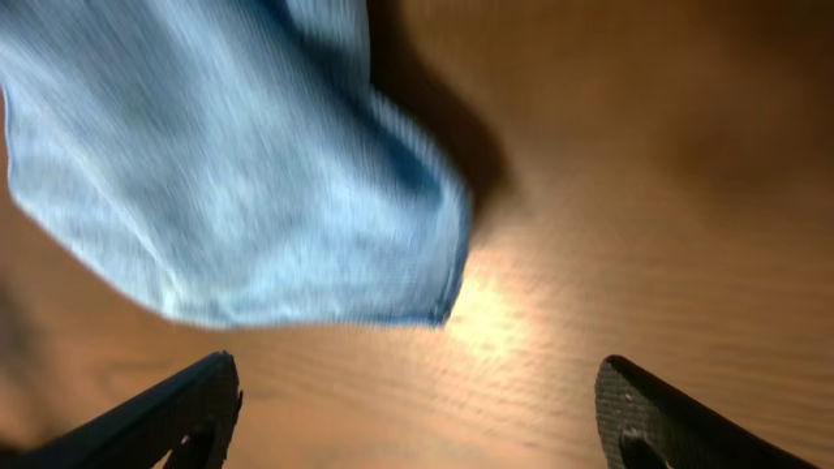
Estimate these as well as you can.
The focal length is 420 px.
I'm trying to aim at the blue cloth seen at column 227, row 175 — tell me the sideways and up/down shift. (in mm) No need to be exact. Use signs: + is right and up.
(-71, 24)

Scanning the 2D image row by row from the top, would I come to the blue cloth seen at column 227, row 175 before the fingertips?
yes

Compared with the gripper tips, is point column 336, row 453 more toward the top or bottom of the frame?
bottom

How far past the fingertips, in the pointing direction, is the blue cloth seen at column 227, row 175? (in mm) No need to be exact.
82

